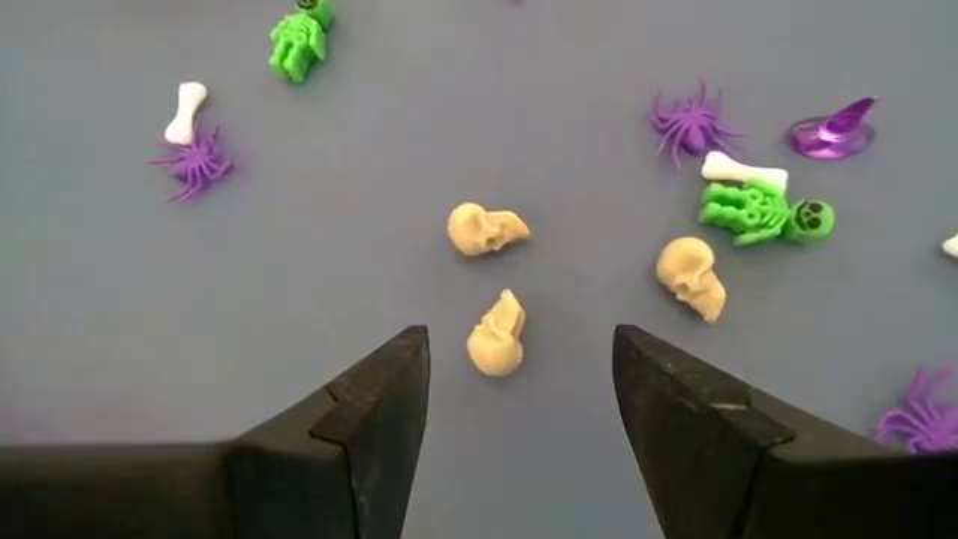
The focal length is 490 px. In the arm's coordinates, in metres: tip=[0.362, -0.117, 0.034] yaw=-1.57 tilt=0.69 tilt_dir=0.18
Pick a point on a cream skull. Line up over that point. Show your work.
Cream skull: pixel (494, 336)
Spot straight below the gripper: (531, 371)
Error right in the picture ~ -0.010 m
Error up in the picture ~ 0.008 m
Picture right, in the arm's axes = (cos(yaw), sin(yaw)) = (cos(-1.57), sin(-1.57)) = (0.001, -1.000)
Picture up, in the arm's axes = (-sin(yaw), cos(yaw)) = (1.000, 0.001)
Move = error right * picture right + error up * picture up = -0.010 * (0.001, -1.000) + 0.008 * (1.000, 0.001) = (0.008, 0.010) m
New position = tip + move = (0.362, -0.117) + (0.008, 0.010) = (0.370, -0.107) m
Distance to move = sqrt(0.008**2 + 0.010**2) = 0.013 m
Already lined up (within 0.02 m)? 0.013 < 0.02, so yes
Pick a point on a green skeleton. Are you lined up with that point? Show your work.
Green skeleton: pixel (765, 214)
Spot straight below the gripper: (531, 371)
Error right in the picture ~ 0.069 m
Error up in the picture ~ 0.042 m
Picture right, in the arm's axes = (cos(yaw), sin(yaw)) = (cos(-1.57), sin(-1.57)) = (0.001, -1.000)
Picture up, in the arm's axes = (-sin(yaw), cos(yaw)) = (1.000, 0.001)
Move = error right * picture right + error up * picture up = 0.069 * (0.001, -1.000) + 0.042 * (1.000, 0.001) = (0.042, -0.069) m
New position = tip + move = (0.362, -0.117) + (0.042, -0.069) = (0.404, -0.186) m
Distance to move = sqrt(0.042**2 + (-0.069)**2) = 0.081 m
Lined up (within 0.02 m)? 0.081 >= 0.02, so no
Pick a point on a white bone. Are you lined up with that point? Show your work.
White bone: pixel (746, 169)
Spot straight below the gripper: (531, 371)
Error right in the picture ~ 0.067 m
Error up in the picture ~ 0.058 m
Picture right, in the arm's axes = (cos(yaw), sin(yaw)) = (cos(-1.57), sin(-1.57)) = (0.001, -1.000)
Picture up, in the arm's axes = (-sin(yaw), cos(yaw)) = (1.000, 0.001)
Move = error right * picture right + error up * picture up = 0.067 * (0.001, -1.000) + 0.058 * (1.000, 0.001) = (0.058, -0.067) m
New position = tip + move = (0.362, -0.117) + (0.058, -0.067) = (0.420, -0.184) m
Distance to move = sqrt(0.058**2 + (-0.067)**2) = 0.089 m
Lined up (within 0.02 m)? 0.089 >= 0.02, so no
